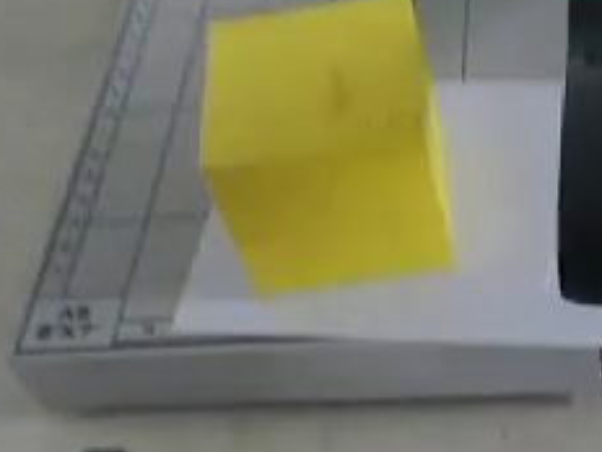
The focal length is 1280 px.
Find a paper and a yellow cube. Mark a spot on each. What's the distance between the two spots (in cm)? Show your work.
Paper: at (496, 302), depth ≈ 36.4 cm
Yellow cube: at (323, 154), depth ≈ 33.3 cm
Difference in the image plane ≈ 6.2 cm
Depth difference = 36.4 - 33.3 = 3.1 cm
Straight-line distance = sqrt(difference in the image plane^2 + depth difference^2) = sqrt(6.2^2 + 3.1^2) = 6.9 cm
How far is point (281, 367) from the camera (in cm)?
37.3
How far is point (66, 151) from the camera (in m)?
0.492
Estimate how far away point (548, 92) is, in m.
0.415
